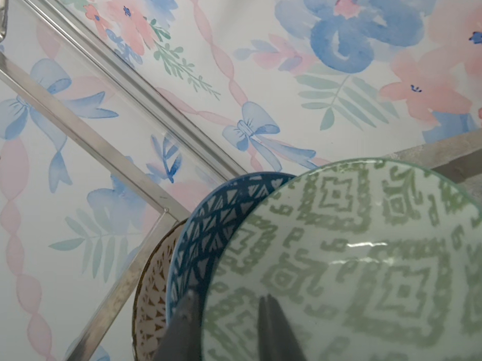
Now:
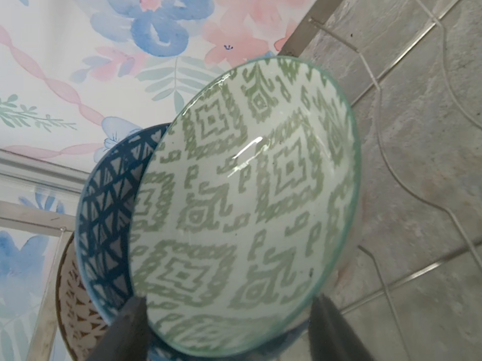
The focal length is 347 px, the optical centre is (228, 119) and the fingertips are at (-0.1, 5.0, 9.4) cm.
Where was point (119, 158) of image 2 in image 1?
[235, 191]
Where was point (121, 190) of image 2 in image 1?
[226, 217]
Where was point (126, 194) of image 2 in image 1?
[228, 222]
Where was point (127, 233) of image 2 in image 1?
[215, 259]
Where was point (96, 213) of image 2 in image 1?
[198, 233]
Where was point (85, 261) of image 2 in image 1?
[174, 277]
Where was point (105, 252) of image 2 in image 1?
[192, 269]
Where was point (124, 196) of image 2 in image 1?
[226, 223]
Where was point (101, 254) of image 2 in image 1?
[187, 271]
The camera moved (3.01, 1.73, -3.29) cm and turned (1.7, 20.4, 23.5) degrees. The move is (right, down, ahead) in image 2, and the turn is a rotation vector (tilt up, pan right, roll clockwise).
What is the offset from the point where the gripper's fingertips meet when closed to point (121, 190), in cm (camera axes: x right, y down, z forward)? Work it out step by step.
Same point in image 1: (226, 217)
Lens distortion: small
With the camera's turn undone = (226, 217) rotated by (-1.7, -20.4, -23.5) degrees = (145, 251)
Parallax in y = 251 - 190 = 61 px
Pixels from centre = 251 - 119 = 132 px
Depth = (focal length * move down - pixels from centre * move ahead) / parallax = (347 * 1.73 - 132 * (-3.29)) / 61 = (600.31 - (-434.28)) / 61 = 1034.59 / 61 = 17.0 cm
Right of the camera ~ -5.2 cm
Down from the camera ~ 3.3 cm
Offset = (right, down, depth) - fingertips = (-5.2, 3.3, 17.0) - (-0.1, 5.0, 9.4) = (-5.1, -1.7, 7.6) cm
Would closing now pinch that exact spot? no
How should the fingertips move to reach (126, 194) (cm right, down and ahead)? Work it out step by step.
Same point in image 1: (228, 222)
Lens distortion: small
With the camera's turn undone = (228, 222) rotated by (-1.7, -20.4, -23.5) degrees = (149, 255)
Parallax in y = 255 - 194 = 61 px
Pixels from centre = 255 - 119 = 136 px
Depth = (focal length * move down - pixels from centre * move ahead) / parallax = (347 * 1.73 - 136 * (-3.29)) / 61 = (600.31 - (-447.44)) / 61 = 1047.75 / 61 = 17.2 cm
Right of the camera ~ -5.0 cm
Down from the camera ~ 3.5 cm
Offset = (right, down, depth) - fingertips = (-5.0, 3.5, 17.2) - (-0.1, 5.0, 9.4) = (-4.9, -1.5, 7.8) cm
Would closing now pinch that exact spot? no
